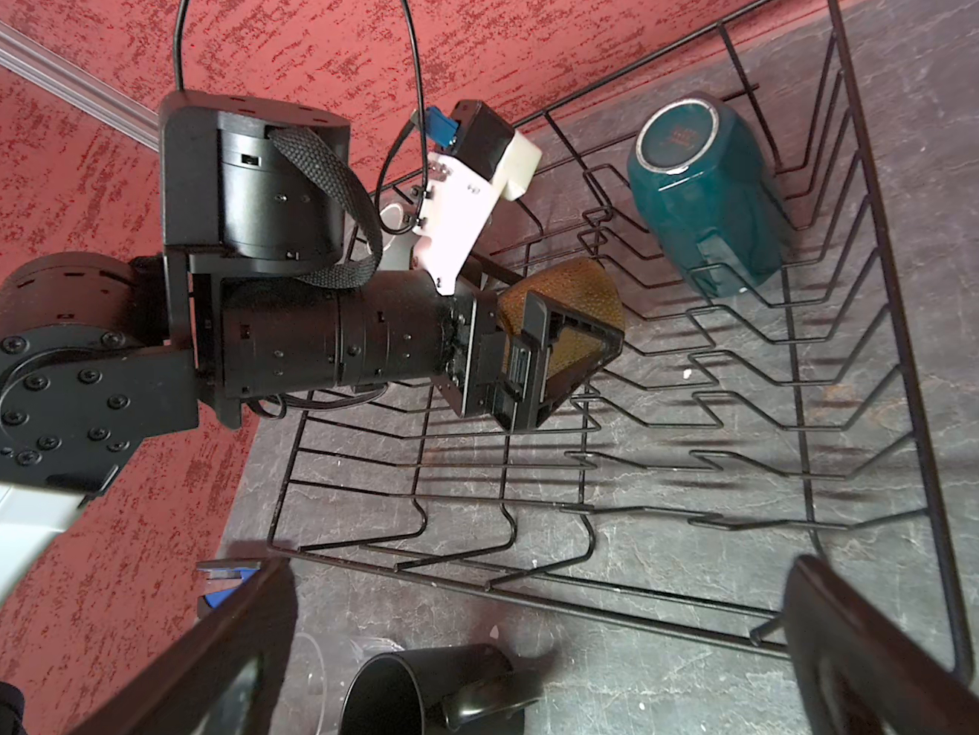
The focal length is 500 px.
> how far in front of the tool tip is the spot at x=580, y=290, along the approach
about 18.8 cm
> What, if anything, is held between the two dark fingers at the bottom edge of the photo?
Nothing.
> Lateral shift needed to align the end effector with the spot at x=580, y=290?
right: 3.0 cm
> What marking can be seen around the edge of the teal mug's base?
A pale ring.
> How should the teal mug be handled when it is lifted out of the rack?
Grip it gently and avoid knocking it.
